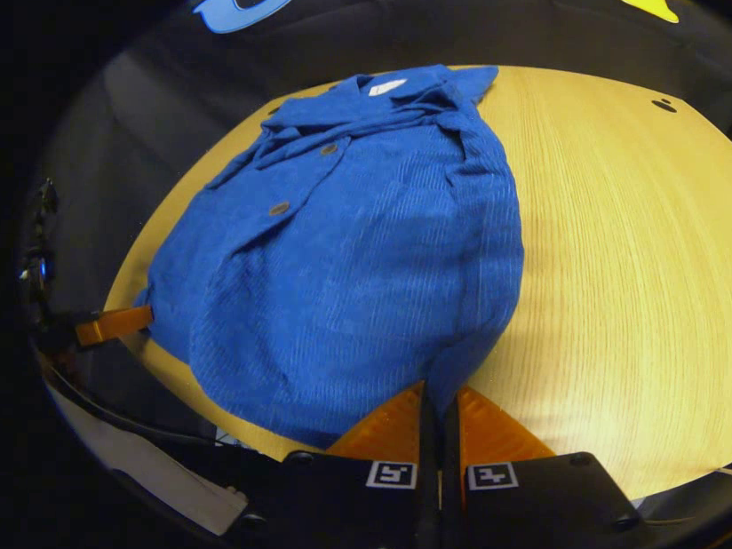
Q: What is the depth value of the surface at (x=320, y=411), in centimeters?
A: Approximately 14.8cm
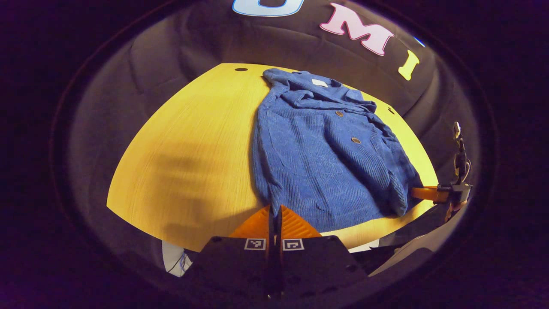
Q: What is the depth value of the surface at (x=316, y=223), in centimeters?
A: Approximately 15.1cm
